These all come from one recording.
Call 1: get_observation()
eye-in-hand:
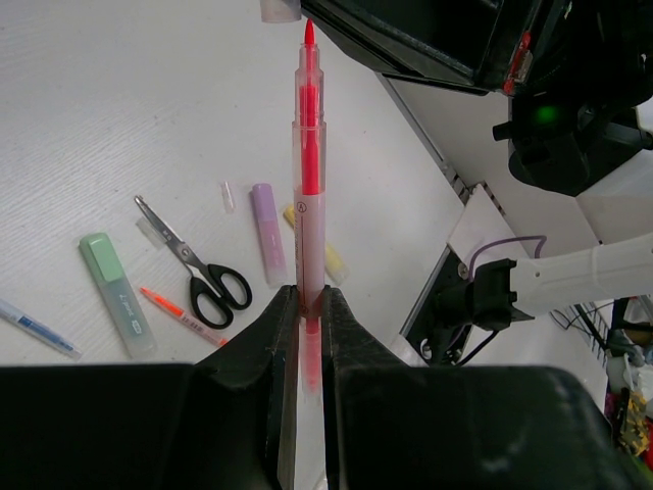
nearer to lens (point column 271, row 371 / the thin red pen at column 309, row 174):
point column 271, row 371
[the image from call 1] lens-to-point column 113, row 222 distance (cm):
37
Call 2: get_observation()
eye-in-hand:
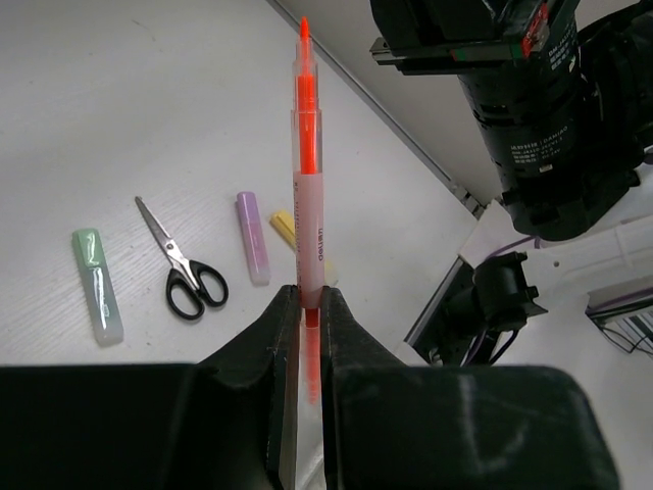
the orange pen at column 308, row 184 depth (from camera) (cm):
13
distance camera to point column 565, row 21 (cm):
16
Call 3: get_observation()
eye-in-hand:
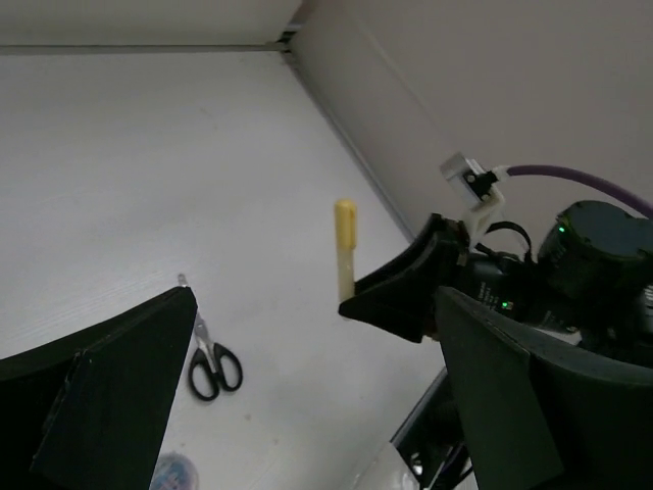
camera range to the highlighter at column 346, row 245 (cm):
35
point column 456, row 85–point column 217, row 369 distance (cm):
63
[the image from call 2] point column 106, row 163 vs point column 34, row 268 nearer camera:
point column 34, row 268
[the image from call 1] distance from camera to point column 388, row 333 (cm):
56
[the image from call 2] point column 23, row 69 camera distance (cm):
45
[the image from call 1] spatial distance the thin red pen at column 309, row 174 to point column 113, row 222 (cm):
32
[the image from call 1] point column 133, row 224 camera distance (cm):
38
